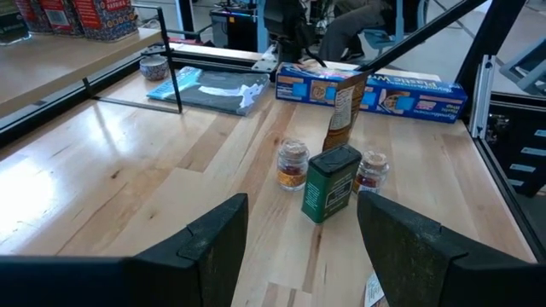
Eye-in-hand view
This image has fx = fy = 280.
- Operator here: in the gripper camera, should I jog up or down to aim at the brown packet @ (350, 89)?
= up
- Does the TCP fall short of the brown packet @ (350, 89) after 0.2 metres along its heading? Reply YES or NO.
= YES
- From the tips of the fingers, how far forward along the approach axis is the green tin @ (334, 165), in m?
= 0.170
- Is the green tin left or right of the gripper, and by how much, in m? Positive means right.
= 0.051
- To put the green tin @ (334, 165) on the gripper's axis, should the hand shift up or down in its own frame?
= down
